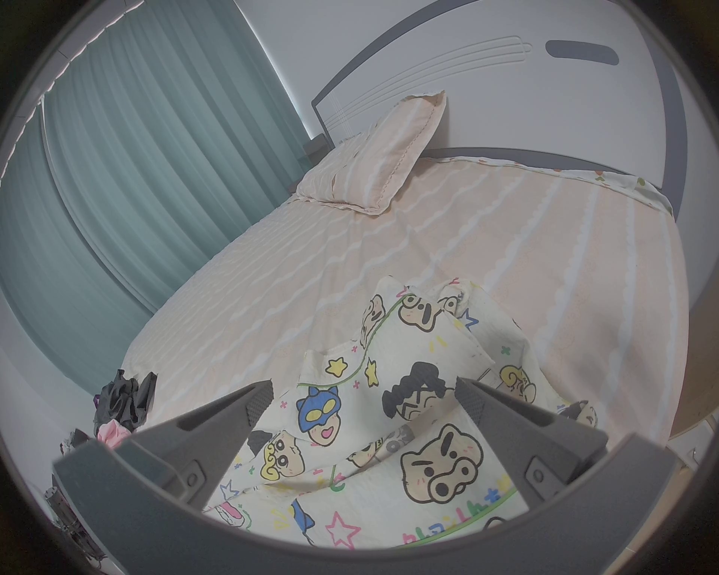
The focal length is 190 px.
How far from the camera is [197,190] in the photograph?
96.8cm

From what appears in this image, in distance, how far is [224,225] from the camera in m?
1.16

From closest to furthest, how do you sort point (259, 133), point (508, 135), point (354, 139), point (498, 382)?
point (498, 382) → point (508, 135) → point (354, 139) → point (259, 133)

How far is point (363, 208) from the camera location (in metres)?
0.42

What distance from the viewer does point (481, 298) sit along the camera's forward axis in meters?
0.15

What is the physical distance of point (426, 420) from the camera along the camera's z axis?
0.392 ft

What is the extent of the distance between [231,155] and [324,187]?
1028mm

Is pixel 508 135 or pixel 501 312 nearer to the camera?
pixel 501 312

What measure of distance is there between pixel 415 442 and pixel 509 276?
187 mm

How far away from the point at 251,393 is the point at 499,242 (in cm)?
29.1

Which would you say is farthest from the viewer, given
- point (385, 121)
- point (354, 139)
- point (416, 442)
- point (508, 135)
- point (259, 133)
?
point (259, 133)

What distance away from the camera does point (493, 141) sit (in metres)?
0.36

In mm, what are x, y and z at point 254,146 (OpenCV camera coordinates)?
(-729, -989, 1065)

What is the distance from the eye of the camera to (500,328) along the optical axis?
0.13 metres

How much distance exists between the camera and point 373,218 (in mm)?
388

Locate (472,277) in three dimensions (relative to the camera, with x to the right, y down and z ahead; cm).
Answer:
(12.8, -1.2, 20.0)

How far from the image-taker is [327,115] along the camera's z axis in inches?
33.36

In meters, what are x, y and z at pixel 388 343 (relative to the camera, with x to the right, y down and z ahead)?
(0.022, 0.042, 0.144)

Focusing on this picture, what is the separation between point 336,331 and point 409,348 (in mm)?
111

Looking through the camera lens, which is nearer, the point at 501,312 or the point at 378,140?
the point at 501,312

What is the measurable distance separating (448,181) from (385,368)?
43.4cm

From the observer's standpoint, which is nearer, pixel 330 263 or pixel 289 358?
pixel 289 358

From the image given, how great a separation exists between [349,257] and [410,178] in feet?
1.07
